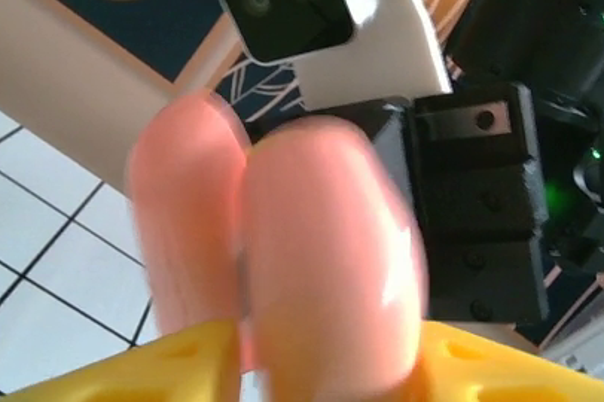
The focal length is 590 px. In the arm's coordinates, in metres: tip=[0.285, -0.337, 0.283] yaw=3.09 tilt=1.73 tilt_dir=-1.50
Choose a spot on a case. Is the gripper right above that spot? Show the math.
Case: pixel (317, 265)
Spot straight below the gripper: below the picture
Error right in the picture ≈ -0.015 m
Error up in the picture ≈ -0.018 m, after correcting for the viewing angle (in raw pixels, the point is above the landing spot)
Picture right, in the arm's axes = (cos(yaw), sin(yaw)) = (cos(3.09), sin(3.09)) = (-0.999, 0.052)
Picture up, in the arm's axes = (-sin(yaw), cos(yaw)) = (-0.052, -0.999)
Move = error right × picture right + error up × picture up = -0.015 × (-0.999, 0.052) + (-0.018) × (-0.052, -0.999) = (0.016, 0.017) m
Goal = tip + move = (0.285, -0.337) + (0.016, 0.017) = (0.301, -0.320) m
Length of the move = √(0.016² + 0.017²) = 0.023 m
Lined up (within 0.02 m)? 0.023 ≥ 0.02, so no
